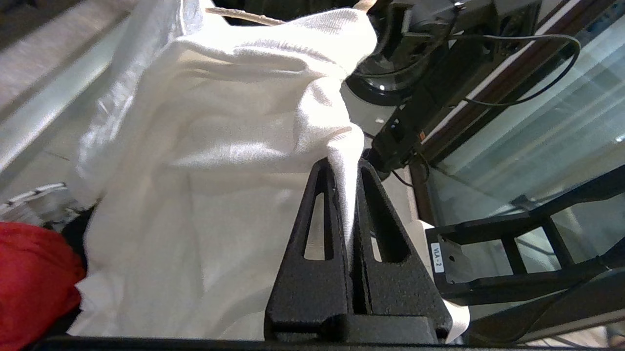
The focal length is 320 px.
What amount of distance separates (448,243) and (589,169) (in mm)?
1241

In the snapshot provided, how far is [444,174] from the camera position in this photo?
1731 mm

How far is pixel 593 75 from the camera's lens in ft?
4.05

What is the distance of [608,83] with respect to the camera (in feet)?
3.96

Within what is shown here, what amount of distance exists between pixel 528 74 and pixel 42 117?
1.75 meters

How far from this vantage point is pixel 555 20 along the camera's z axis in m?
1.24

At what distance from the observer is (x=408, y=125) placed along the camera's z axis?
60.1cm

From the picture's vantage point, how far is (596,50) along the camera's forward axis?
1215 mm

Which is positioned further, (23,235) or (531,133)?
(531,133)

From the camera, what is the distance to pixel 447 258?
39.1cm

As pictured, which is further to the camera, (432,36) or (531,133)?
(531,133)

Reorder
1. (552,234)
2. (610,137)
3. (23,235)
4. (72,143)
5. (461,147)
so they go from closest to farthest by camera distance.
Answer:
(552,234), (23,235), (72,143), (610,137), (461,147)

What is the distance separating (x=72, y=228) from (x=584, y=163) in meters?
1.67

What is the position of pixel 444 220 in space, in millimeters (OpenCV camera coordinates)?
(638, 196, 1535)

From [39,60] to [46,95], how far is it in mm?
117

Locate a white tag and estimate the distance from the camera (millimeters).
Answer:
(437, 257), 393 millimeters

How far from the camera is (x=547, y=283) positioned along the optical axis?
333mm

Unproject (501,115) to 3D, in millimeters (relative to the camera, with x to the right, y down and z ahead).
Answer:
(882, -302, 1473)
